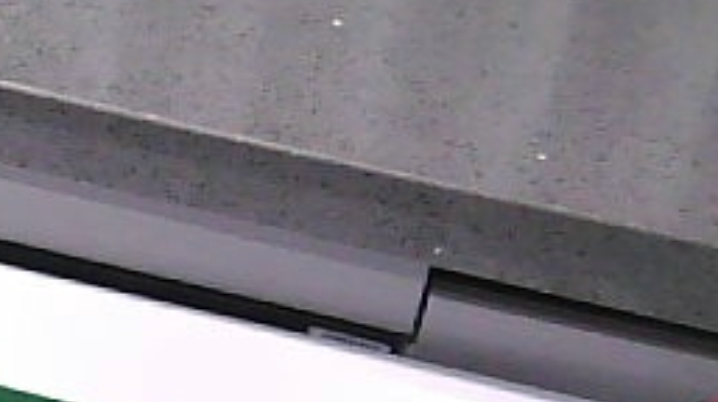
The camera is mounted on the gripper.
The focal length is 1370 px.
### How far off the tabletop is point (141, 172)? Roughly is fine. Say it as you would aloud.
seven centimetres

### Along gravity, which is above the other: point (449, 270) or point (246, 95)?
point (246, 95)

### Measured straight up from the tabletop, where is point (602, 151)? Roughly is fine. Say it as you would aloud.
nine centimetres

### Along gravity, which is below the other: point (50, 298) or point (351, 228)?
point (50, 298)

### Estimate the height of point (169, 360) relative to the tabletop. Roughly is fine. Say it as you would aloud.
zero centimetres

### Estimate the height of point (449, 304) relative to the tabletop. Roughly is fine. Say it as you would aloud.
three centimetres

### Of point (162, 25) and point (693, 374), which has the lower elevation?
point (693, 374)

